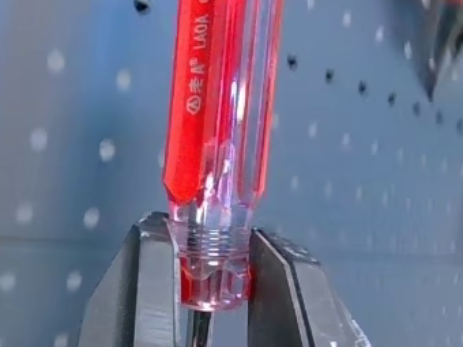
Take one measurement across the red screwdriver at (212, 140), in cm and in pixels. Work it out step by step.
True span ≈ 3.2 cm
Edges: (168, 137), (267, 145)
Span in the image = sqrt((267 - 168)^2 + (145 - 137)^2) = 99 px
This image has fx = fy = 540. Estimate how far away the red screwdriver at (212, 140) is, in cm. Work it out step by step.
Distance from the camera = focal length * true span / span in the image = 540 * 3.2 / 99 = 17.5 cm
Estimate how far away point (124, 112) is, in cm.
17.4
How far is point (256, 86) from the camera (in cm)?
16.9
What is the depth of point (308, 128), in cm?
22.2
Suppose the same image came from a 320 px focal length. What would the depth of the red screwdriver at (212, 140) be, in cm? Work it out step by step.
Distance from the camera = focal length * true span / span in the image = 320 * 3.2 / 99 = 10.3 cm
